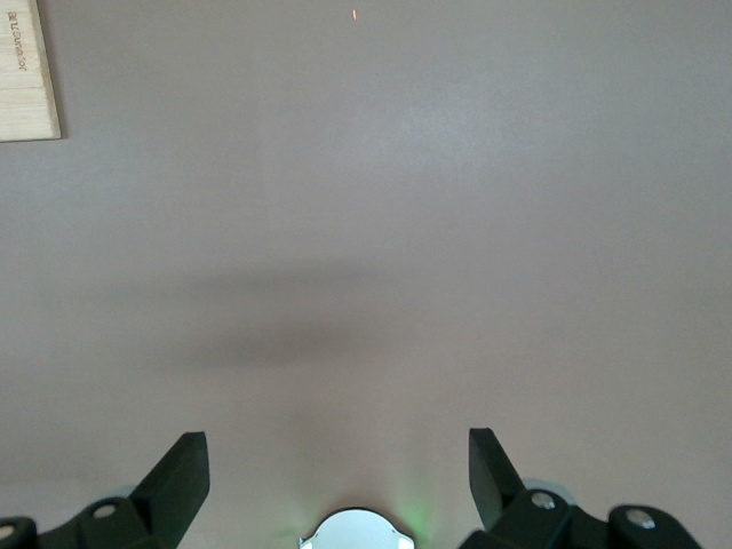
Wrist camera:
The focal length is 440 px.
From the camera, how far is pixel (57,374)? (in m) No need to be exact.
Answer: Close to 0.68 m.
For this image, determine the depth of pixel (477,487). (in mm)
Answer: Roughly 135 mm from the viewpoint.
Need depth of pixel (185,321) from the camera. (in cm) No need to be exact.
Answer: Roughly 66 cm from the viewpoint.
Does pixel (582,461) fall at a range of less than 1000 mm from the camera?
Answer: yes
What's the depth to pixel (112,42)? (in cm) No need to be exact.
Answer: The depth is 58 cm.
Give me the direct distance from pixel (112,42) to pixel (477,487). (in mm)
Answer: I'd say 687 mm.
